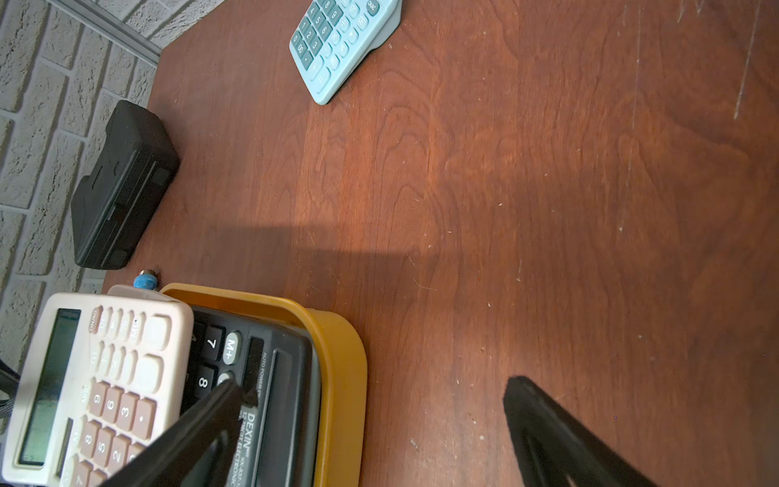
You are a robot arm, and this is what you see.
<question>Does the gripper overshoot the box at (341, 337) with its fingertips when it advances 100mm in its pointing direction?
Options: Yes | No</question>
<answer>Yes</answer>
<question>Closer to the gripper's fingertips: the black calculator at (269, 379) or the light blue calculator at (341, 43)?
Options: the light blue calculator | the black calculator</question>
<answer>the black calculator</answer>
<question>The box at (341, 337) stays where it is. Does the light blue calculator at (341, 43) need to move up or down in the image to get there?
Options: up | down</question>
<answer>down</answer>
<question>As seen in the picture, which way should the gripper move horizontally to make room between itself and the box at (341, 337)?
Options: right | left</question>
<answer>right</answer>
